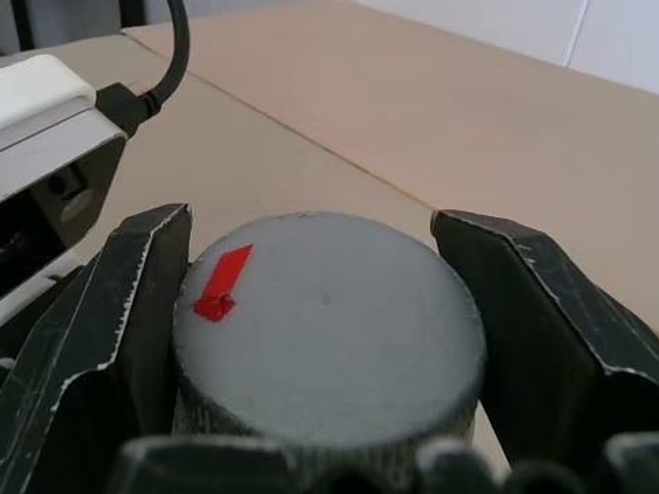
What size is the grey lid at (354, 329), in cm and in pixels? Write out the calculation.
Physical size ≈ 4.4 cm
Edge pixels: (174, 329), (481, 329)
Apparent size = 481 - 174 = 307 px
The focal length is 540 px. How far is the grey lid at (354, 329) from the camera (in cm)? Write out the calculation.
Distance = focal length * physical size / apparent size = 540 * 4.4 / 307 = 7.7 cm
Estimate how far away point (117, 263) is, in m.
0.073
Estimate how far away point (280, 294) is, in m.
0.081
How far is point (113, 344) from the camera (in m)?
0.060
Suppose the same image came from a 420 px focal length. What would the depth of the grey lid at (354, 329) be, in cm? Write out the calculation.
Distance = focal length * physical size / apparent size = 420 * 4.4 / 307 = 6.0 cm
